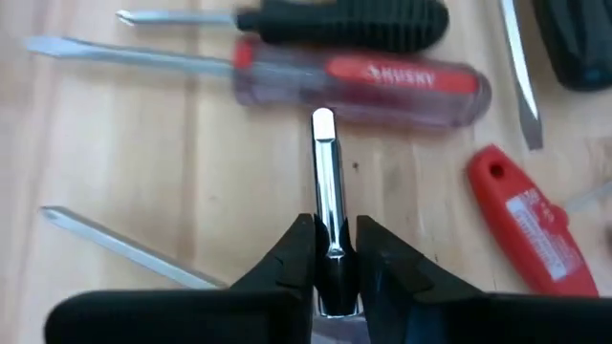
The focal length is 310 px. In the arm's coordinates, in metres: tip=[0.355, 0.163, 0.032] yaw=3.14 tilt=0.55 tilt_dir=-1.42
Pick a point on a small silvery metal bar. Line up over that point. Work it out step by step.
Small silvery metal bar: at (325, 172)
Going straight down, the gripper lands at: (337, 226)
Error right in the picture ~ -0.004 m
Error up in the picture ~ 0.017 m
Picture right, in the arm's axes = (cos(yaw), sin(yaw)) = (cos(3.14), sin(3.14)) = (-1.000, 0.002)
Picture up, in the arm's axes = (-sin(yaw), cos(yaw)) = (-0.002, -1.000)
Move = error right * picture right + error up * picture up = -0.004 * (-1.000, 0.002) + 0.017 * (-0.002, -1.000) = (0.004, -0.017) m
Goal = tip + move = (0.355, 0.163) + (0.004, -0.017) = (0.359, 0.146) m
Length of the move = sqrt(0.004**2 + (-0.017)**2) = 0.017 m
Lined up before moving (within 0.02 m)? 0.017 < 0.02, so yes
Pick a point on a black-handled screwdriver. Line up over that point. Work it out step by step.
Black-handled screwdriver: at (355, 23)
Going straight down, the gripper lands at: (337, 226)
Error right in the picture ~ 0.009 m
Error up in the picture ~ 0.084 m
Picture right, in the arm's axes = (cos(yaw), sin(yaw)) = (cos(3.14), sin(3.14)) = (-1.000, 0.002)
Picture up, in the arm's axes = (-sin(yaw), cos(yaw)) = (-0.002, -1.000)
Move = error right * picture right + error up * picture up = 0.009 * (-1.000, 0.002) + 0.084 * (-0.002, -1.000) = (-0.009, -0.084) m
Goal = tip + move = (0.355, 0.163) + (-0.009, -0.084) = (0.346, 0.079) m
Length of the move = sqrt((-0.009)**2 + (-0.084)**2) = 0.084 m
Lined up before moving (within 0.02 m)? 0.084 >= 0.02, so no
